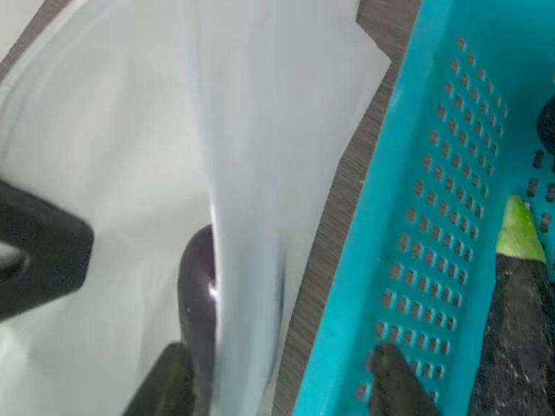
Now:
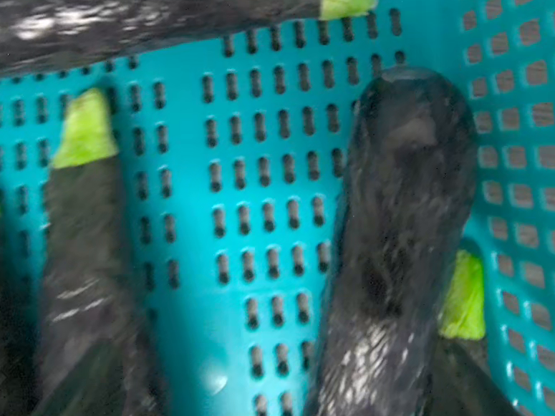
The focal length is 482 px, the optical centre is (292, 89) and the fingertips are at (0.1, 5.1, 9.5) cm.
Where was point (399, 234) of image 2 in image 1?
out of view
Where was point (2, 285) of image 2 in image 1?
[551, 314]
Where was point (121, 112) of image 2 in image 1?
out of view
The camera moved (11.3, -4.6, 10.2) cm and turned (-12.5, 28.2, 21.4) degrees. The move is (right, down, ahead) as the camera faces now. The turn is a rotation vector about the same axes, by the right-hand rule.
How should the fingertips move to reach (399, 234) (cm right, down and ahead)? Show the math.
In image 1: out of view, so can't triangulate
Estimated depth ≈ 12.8 cm
Right of the camera ≈ 2.8 cm
Down from the camera ≈ 3.6 cm
Offset = (right, down, depth) − fingertips = (2.8, 3.6, 12.8) − (0.1, 5.1, 9.5) = (2.7, -1.5, 3.3) cm
Between the fingers? no
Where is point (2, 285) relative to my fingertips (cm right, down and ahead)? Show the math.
In image 1: (551, 314)
Lens distortion: small
Corrected for the turn = (551, 314) rotated by (12.5, -28.2, -21.4) degrees = (323, 127)
Shift in x = 323 − 2 = 321 px
Pixels from centre = 323 − 292 = 31 px
Depth = (focal length × move right − pixels from centre × move ahead) ÷ shift = (482 × 11.3 − 31 × 10.2) ÷ 321 = (5446.6 − 316.2) ÷ 321 = 5130.4 ÷ 321 = 16.0 cm
Right of the camera ≈ -9.6 cm
Down from the camera ≈ 6.1 cm
Offset = (right, down, depth) − fingertips = (-9.6, 6.1, 16.0) − (0.1, 5.1, 9.5) = (-9.7, 1.0, 6.5) cm
Between the fingers? no
